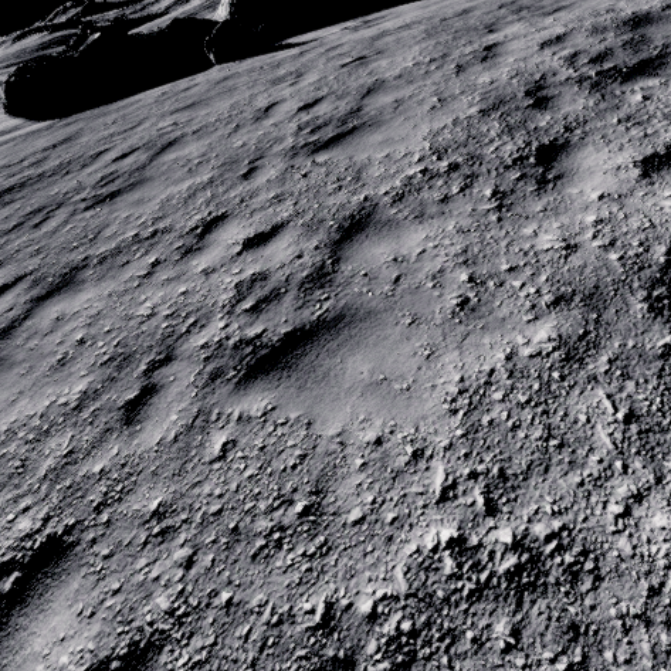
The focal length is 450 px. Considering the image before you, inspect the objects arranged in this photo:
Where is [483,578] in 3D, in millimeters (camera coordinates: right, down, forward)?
(734, 1199, 2401)

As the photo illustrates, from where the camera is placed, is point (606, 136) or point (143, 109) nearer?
point (606, 136)

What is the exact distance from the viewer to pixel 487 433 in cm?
289

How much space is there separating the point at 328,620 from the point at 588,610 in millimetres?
1236

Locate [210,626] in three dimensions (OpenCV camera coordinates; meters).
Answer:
(-0.69, 1.59, 2.63)

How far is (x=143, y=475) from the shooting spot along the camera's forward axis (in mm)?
3457

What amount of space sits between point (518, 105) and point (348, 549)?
5683 mm

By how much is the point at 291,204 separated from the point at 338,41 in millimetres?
8290

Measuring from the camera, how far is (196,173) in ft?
24.0

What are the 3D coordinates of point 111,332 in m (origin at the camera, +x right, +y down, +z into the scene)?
(-2.42, -0.05, 4.86)

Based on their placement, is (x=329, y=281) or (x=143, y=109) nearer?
(x=329, y=281)

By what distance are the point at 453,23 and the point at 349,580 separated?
11114mm

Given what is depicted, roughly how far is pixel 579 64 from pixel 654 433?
578 cm

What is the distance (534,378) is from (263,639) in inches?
86.4

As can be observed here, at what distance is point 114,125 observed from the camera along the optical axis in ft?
36.9

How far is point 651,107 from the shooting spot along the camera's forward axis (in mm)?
4844

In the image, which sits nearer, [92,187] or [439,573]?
[439,573]

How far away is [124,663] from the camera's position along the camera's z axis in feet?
8.66

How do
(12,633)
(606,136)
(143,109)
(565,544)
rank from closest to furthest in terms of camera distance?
(565,544) < (12,633) < (606,136) < (143,109)

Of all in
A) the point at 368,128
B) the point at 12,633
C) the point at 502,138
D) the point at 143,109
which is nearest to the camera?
the point at 12,633

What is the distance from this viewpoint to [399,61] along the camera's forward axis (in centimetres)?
836

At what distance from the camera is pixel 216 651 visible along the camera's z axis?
2541mm

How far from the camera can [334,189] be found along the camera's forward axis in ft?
18.3
